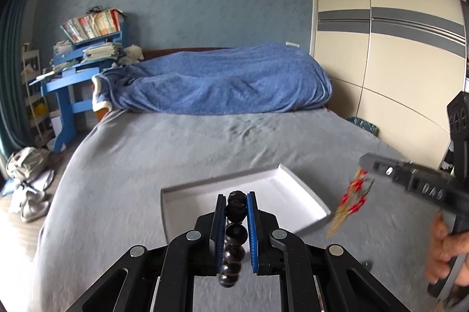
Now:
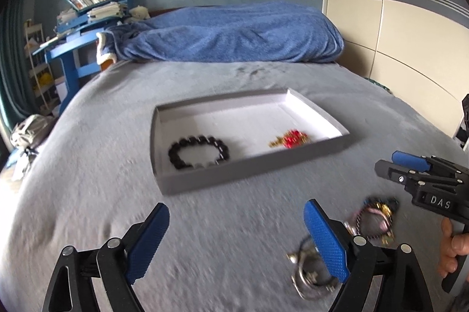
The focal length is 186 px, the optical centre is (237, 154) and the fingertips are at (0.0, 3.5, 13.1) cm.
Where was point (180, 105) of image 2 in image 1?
[183, 188]
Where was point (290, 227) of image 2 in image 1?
[278, 298]
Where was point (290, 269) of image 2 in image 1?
out of view
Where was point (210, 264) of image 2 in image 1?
out of view
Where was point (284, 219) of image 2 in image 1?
[274, 292]
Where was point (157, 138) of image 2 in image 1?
[166, 221]
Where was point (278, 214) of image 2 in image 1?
[270, 288]
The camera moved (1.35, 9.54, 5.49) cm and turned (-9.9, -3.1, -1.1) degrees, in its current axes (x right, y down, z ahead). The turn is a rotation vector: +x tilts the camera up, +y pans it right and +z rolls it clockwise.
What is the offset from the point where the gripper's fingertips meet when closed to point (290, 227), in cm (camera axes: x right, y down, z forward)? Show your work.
Match in image 1: (278, 298)
Lens distortion: too large to triangulate
Estimated depth ≈ 18.0 cm
Right of the camera ≈ 5.6 cm
Down from the camera ≈ 7.8 cm
From the fingertips = (right, down, depth) − fingertips = (5.6, 7.8, 18.0) − (0.0, 3.5, 13.1) = (5.6, 4.3, 4.9) cm
Would closing now pinch that exact spot? no
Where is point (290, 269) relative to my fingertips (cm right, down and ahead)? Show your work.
Match in image 1: out of view, so can't triangulate
Estimated depth ≈ 14.4 cm
Right of the camera ≈ 4.9 cm
Down from the camera ≈ 10.7 cm
From the fingertips = (right, down, depth) − fingertips = (4.9, 10.7, 14.4) − (0.0, 3.5, 13.1) = (4.9, 7.2, 1.3) cm
Would closing now pinch that exact spot? no
